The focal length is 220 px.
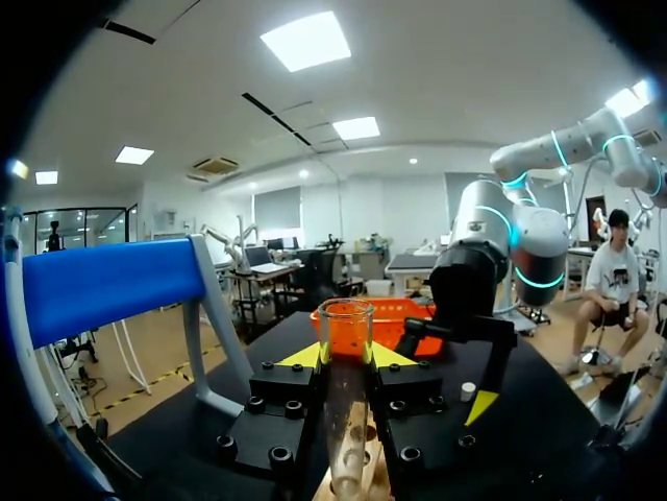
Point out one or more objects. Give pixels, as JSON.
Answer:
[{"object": "tube", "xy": [346, 406]}]

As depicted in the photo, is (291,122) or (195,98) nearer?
(195,98)

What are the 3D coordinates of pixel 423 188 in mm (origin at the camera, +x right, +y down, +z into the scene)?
(1858, -1718, 4805)

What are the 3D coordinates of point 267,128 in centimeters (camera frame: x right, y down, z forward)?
(-107.5, -183.5, 254.2)

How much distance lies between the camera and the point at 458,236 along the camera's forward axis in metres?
0.270

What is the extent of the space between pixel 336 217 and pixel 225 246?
3241mm

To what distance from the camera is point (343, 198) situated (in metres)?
5.240

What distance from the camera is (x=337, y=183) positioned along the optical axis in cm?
522.8

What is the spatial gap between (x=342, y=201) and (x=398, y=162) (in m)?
1.724

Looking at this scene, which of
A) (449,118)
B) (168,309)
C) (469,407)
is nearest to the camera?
(469,407)

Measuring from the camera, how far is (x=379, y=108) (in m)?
2.267

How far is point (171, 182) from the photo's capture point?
11.340 feet

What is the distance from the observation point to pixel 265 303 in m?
2.485

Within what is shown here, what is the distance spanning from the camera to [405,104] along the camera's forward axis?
216.1 cm

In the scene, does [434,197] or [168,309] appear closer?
[168,309]

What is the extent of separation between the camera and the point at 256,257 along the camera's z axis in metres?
2.250

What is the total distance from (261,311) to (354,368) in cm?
257.6

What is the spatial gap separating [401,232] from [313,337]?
4.761 metres
